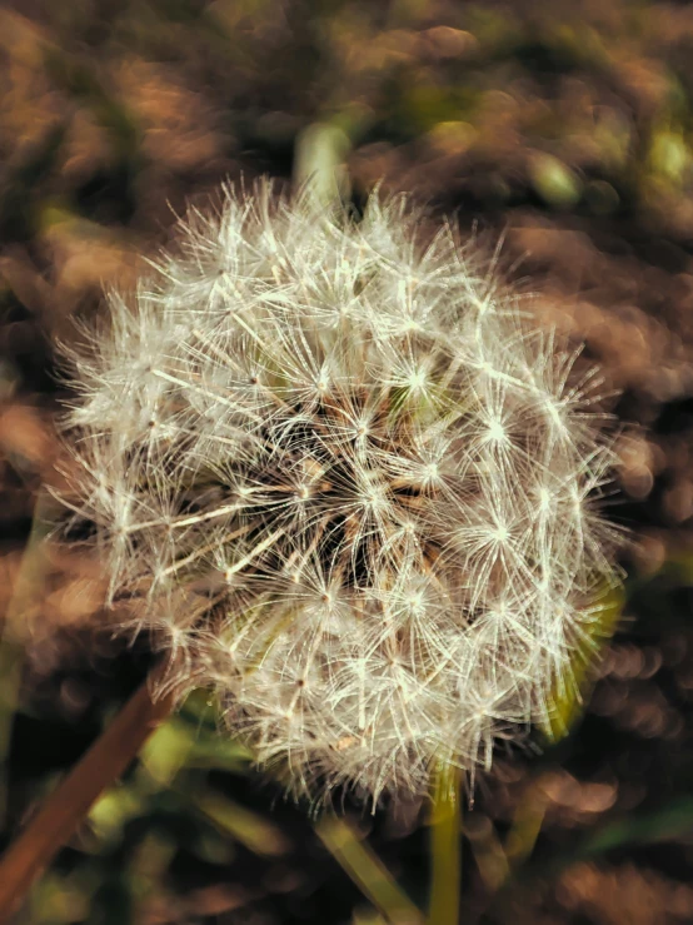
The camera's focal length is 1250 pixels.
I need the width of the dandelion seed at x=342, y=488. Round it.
4 centimetres

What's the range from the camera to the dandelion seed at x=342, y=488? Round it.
8 centimetres

